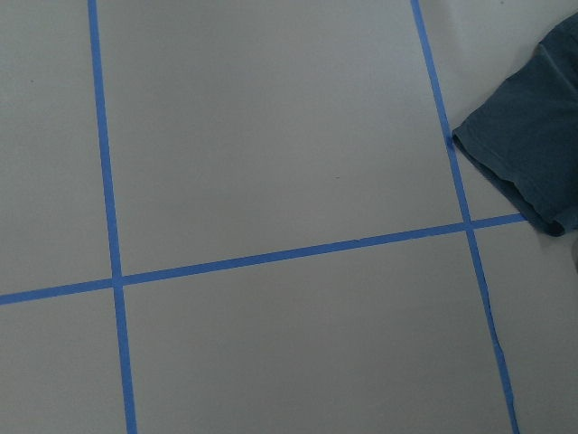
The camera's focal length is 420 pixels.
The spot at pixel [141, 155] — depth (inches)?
18.8 in

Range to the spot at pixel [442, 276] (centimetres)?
48.1 cm

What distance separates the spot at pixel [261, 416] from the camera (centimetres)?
43.9 cm

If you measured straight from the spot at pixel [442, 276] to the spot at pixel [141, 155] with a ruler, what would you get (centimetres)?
36.9 cm

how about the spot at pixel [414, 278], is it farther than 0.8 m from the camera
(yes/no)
no

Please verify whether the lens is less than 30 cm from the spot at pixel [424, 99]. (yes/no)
no

